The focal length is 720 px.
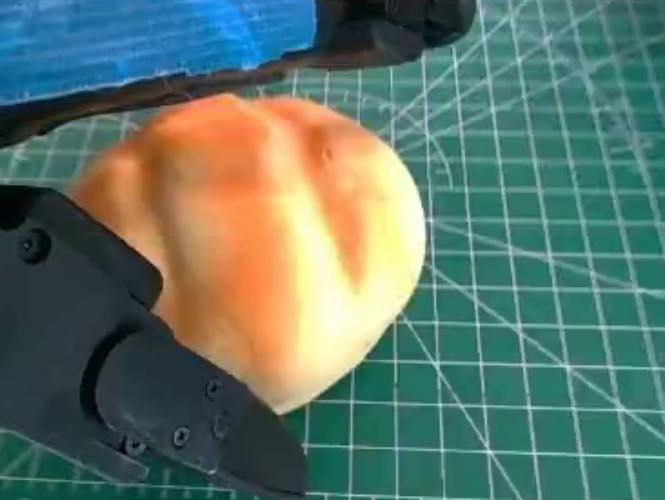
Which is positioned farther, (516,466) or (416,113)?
(416,113)

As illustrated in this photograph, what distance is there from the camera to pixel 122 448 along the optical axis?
3.67 inches

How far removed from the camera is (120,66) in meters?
0.064

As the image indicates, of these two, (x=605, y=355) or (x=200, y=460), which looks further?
(x=605, y=355)

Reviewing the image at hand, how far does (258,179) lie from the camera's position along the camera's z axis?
133 mm

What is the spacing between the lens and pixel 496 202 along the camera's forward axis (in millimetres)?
186

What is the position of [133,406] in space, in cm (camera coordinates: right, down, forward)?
(-2.5, 2.0, 9.1)

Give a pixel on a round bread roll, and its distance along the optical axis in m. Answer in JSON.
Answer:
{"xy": [267, 240], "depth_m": 0.130}

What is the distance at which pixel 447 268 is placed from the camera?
177mm

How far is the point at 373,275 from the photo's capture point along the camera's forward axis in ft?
0.452

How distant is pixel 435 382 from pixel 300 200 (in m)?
0.056

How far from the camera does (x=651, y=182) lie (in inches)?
7.41

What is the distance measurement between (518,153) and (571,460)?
8.1 centimetres

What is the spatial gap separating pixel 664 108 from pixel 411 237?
105mm

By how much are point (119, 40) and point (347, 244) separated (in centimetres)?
7.9

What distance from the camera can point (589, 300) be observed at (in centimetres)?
17.2

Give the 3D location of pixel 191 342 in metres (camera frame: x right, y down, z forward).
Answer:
(-0.025, 0.017, 0.130)
